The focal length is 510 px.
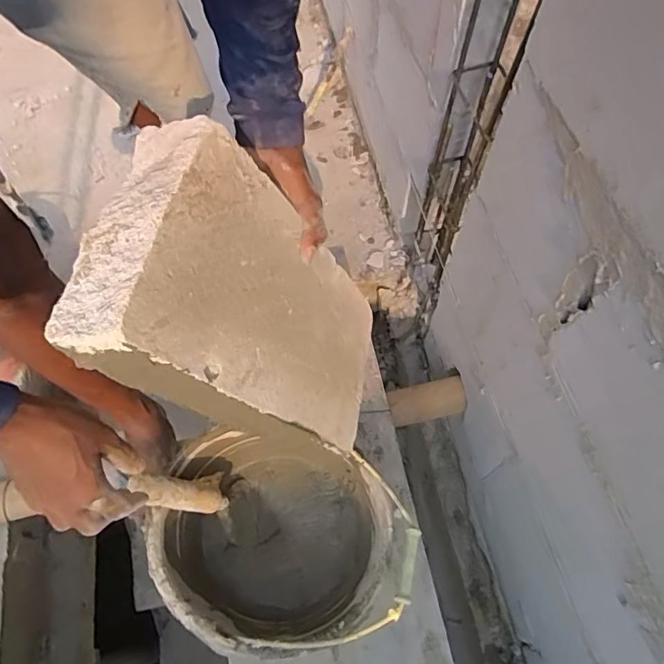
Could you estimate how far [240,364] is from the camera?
1.356 ft

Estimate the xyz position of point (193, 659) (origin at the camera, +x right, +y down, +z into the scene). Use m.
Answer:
(-0.372, 0.882, 1.369)

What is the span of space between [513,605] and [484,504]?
0.162 meters

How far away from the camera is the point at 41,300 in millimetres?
595

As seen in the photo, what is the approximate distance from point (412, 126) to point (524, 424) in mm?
573

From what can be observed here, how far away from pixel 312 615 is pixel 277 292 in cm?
41.5

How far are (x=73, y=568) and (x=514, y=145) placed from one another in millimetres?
1164

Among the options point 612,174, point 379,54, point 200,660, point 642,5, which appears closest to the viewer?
point 642,5

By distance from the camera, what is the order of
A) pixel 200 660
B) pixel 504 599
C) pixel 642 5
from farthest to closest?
pixel 200 660, pixel 504 599, pixel 642 5

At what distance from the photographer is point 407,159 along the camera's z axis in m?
0.992

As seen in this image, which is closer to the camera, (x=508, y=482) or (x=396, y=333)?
(x=508, y=482)

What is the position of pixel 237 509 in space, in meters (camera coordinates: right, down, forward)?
(-0.130, 0.245, 0.699)

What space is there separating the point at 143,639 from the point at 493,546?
110.3 cm

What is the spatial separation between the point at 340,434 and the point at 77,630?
0.912 meters

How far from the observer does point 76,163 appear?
1.278m

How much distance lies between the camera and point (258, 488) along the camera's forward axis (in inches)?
28.20

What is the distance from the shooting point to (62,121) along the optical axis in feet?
4.583

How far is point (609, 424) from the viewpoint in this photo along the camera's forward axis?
19.70 inches

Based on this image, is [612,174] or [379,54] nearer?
[612,174]

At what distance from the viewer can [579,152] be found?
1.532 ft

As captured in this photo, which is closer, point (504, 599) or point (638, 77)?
point (638, 77)

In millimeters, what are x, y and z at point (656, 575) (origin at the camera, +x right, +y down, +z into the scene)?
(299, 225, 469)

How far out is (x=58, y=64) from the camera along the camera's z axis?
1399 millimetres
